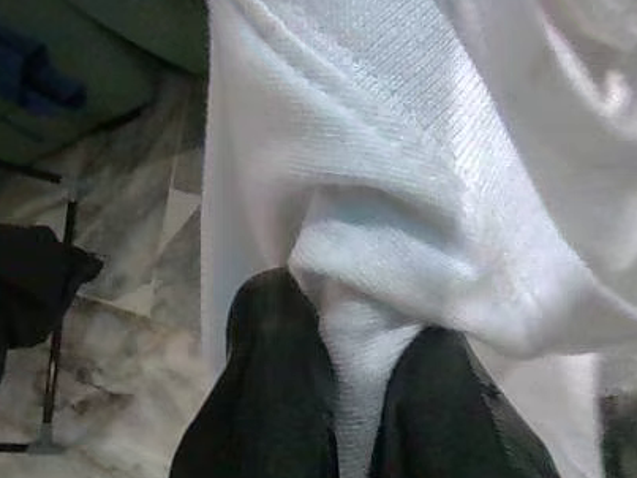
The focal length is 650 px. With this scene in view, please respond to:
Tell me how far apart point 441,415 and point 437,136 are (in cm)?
3.2

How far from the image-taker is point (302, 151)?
79 mm

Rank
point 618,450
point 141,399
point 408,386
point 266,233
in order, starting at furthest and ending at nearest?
point 141,399 > point 618,450 > point 266,233 > point 408,386

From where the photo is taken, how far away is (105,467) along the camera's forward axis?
1064mm

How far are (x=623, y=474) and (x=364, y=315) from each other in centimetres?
73.9

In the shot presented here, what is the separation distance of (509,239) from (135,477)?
1.07 metres

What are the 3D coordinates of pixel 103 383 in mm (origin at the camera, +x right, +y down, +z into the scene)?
(-393, 263, 1132)

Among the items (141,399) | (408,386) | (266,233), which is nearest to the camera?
(408,386)

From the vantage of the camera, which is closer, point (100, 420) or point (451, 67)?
point (451, 67)

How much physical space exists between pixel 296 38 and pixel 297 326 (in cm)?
3.5

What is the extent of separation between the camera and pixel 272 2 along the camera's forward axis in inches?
3.10

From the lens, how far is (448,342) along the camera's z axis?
7.2 cm

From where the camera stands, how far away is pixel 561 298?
9.9cm

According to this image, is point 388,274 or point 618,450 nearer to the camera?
point 388,274

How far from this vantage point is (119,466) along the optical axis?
3.439ft

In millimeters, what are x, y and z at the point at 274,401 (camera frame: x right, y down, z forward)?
(-5, 16, 63)

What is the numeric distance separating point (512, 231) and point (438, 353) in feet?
0.08

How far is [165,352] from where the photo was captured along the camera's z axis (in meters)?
1.07

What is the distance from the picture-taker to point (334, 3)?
2.98 inches

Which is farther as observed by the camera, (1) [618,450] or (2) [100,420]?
(2) [100,420]

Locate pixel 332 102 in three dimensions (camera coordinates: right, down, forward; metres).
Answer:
(0.002, -0.016, 0.076)

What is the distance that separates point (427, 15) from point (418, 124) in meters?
0.01

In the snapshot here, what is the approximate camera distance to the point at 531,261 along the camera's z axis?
91 millimetres
